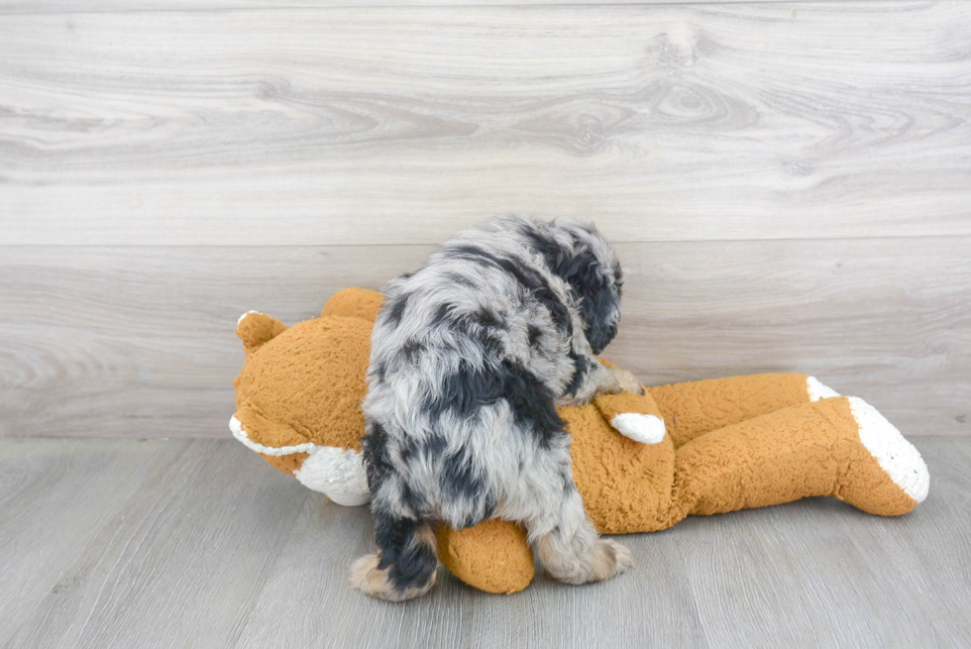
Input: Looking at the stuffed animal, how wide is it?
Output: About 6.8 inches.
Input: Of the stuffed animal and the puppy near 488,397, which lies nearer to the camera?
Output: The puppy.
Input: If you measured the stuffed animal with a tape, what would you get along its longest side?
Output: About 23.4 inches.
